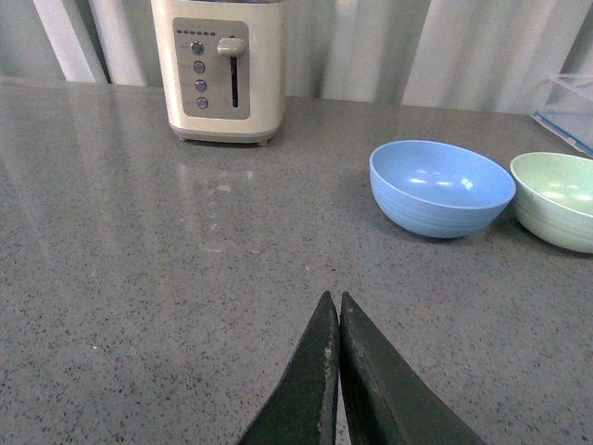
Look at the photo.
How much distance lies between point (120, 370) and point (87, 327), point to point (inches)?
Answer:
1.8
Looking at this photo, what's the depth of point (544, 398) (inches)?
Answer:
8.7
I want to know how far point (568, 134) is from the camera. [inches]
Answer:
22.8
what is distance between point (568, 134) and point (321, 238)
[inches]
Answer:
19.5
Is the gap between the camera and point (87, 327) smaller than 6in? Reply YES or NO.
Answer:
NO
